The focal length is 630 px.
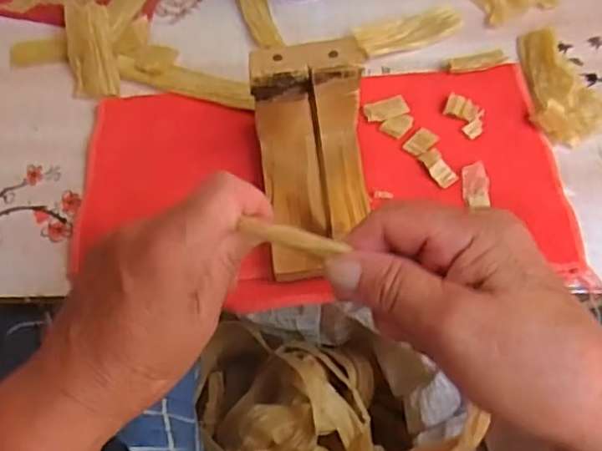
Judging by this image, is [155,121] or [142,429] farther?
[155,121]

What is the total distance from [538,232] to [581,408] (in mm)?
179

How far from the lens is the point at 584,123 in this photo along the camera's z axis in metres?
0.401

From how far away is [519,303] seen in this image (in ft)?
0.692

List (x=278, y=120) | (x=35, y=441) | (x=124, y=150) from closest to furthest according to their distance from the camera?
1. (x=35, y=441)
2. (x=278, y=120)
3. (x=124, y=150)

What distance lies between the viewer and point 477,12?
0.445 metres

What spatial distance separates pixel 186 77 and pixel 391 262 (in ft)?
0.829

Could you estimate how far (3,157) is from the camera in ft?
1.382

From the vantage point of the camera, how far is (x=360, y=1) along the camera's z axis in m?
0.461

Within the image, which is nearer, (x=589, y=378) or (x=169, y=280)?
(x=589, y=378)

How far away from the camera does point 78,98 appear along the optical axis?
43.6 centimetres

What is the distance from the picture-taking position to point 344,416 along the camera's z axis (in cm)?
50.5

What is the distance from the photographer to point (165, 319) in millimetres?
266

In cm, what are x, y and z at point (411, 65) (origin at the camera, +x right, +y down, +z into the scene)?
(7.5, -10.8, 42.9)

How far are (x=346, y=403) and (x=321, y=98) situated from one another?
26.7 cm

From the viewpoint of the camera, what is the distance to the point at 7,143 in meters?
0.426

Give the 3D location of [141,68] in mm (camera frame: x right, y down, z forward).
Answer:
(-110, -108, 437)

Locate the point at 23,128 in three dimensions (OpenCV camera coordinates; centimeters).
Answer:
(-18.9, -6.6, 43.1)

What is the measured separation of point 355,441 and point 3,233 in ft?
0.991

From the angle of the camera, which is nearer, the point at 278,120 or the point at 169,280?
the point at 169,280

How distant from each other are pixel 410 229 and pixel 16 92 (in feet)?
1.078

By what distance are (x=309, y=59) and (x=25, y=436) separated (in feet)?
0.728

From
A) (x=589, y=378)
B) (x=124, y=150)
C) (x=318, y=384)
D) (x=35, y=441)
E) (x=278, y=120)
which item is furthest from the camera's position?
(x=318, y=384)
